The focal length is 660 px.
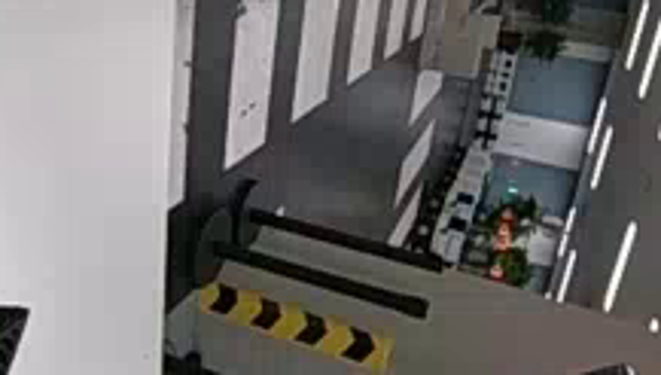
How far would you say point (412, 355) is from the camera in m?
2.56

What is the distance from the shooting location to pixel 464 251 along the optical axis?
10617mm

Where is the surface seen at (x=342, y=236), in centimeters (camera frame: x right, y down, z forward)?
(4.4, 20.5, 288.6)

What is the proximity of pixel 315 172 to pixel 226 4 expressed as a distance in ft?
5.75

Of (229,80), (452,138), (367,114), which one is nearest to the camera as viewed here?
(229,80)

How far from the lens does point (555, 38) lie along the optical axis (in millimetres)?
13653

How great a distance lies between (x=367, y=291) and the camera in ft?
8.04

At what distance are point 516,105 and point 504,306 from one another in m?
11.89

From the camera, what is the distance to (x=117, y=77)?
1.645 feet

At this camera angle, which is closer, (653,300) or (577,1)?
(653,300)

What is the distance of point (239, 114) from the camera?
2.63m

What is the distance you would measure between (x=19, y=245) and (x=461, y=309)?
101.74 inches

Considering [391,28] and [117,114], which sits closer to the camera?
[117,114]

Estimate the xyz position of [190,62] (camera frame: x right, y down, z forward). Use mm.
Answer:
(-469, -417, 2147)

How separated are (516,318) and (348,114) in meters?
1.94

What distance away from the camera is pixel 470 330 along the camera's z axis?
2.75 m

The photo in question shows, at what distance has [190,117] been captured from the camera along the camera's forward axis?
2.25 meters

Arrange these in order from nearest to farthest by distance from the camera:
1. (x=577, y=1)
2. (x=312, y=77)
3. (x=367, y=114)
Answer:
(x=312, y=77) < (x=367, y=114) < (x=577, y=1)

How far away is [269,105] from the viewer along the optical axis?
9.679 feet

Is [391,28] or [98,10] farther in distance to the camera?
[391,28]

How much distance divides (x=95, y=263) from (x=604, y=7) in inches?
563.46

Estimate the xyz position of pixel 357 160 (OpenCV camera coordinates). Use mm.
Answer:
(191, -213, 5008)

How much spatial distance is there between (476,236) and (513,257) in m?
0.63
